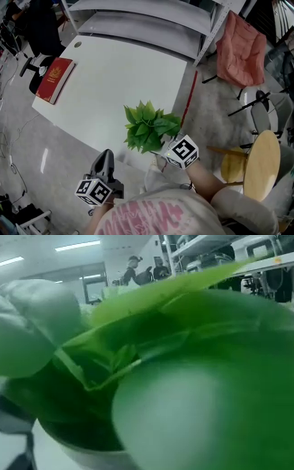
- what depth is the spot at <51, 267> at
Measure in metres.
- 3.19m
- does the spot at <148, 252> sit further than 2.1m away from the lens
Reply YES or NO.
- YES
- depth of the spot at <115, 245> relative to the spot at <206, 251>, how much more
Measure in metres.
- 1.74m
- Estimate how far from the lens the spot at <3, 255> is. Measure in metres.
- 1.66m
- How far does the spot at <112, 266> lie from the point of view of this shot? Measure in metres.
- 3.87m
